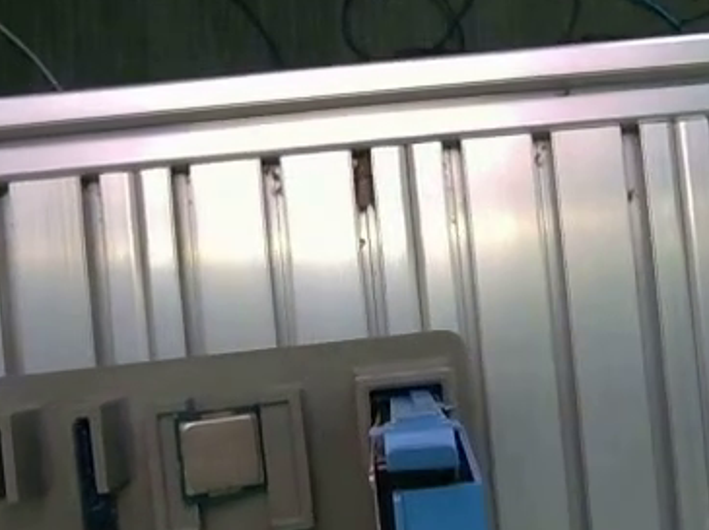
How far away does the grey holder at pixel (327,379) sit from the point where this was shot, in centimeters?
32.7 cm.
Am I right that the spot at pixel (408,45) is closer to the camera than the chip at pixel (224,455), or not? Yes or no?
no
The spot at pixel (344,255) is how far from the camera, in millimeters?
I'd estimate 340 mm.
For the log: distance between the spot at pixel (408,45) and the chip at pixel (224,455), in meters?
Somewhere around 1.000 m.
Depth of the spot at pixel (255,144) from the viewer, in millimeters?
345 mm, roughly.
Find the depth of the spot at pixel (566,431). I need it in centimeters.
Its depth is about 33.2 cm.
